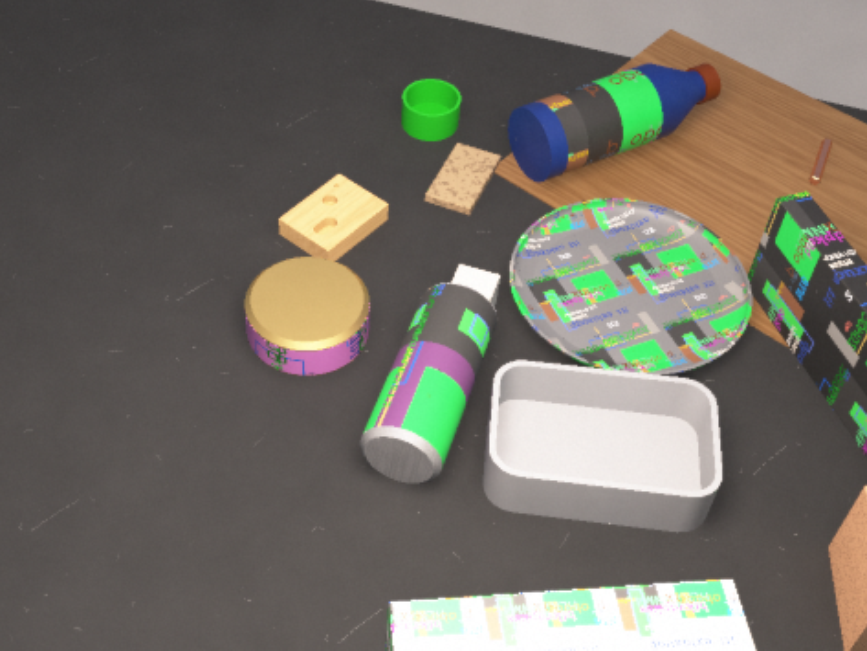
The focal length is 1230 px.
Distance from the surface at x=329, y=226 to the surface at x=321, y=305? approx. 4.2 inches
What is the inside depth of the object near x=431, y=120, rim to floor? approx. 0.9 inches
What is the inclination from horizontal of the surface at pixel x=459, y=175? approx. 0°
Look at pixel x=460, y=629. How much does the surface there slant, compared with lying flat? approx. 0°
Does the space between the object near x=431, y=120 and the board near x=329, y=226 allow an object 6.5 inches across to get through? no
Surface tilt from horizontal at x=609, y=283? approx. 0°
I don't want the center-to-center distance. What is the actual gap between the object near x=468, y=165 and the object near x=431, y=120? approx. 0.6 inches
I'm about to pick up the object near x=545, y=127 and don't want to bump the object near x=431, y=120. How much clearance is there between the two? approx. 1.8 inches
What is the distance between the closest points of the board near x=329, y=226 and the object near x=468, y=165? approx. 1.4 inches
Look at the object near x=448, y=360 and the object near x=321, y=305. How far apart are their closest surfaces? approx. 1.1 inches
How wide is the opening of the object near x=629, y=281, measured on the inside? approx. 6.4 inches
